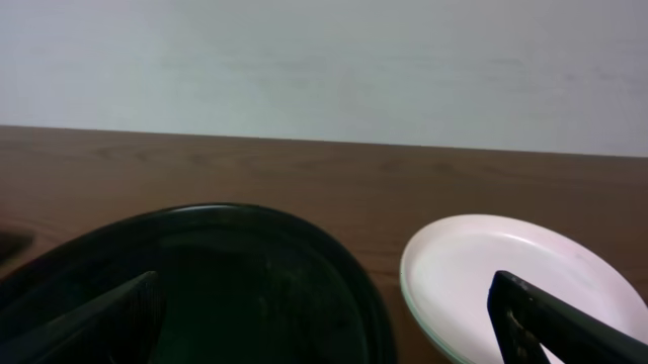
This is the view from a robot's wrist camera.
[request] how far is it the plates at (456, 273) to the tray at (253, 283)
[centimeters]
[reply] As the crow flies, the plates at (456, 273) to the tray at (253, 283) is 19.9 cm.
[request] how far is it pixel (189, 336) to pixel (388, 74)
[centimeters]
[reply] As the crow flies, pixel (189, 336) to pixel (388, 74) is 47.4 cm.
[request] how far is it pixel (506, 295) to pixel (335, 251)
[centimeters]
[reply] As the crow flies, pixel (506, 295) to pixel (335, 251) is 26.3 cm.
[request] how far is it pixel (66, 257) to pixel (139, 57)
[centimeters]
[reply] As the crow flies, pixel (66, 257) to pixel (139, 57) is 42.7 cm.
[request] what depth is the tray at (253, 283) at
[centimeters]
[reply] The range from the camera to the tray at (253, 283) is 32.3 cm.
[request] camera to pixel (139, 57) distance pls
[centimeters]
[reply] From the viewpoint of this photo, pixel (139, 57) is 61.9 cm away.
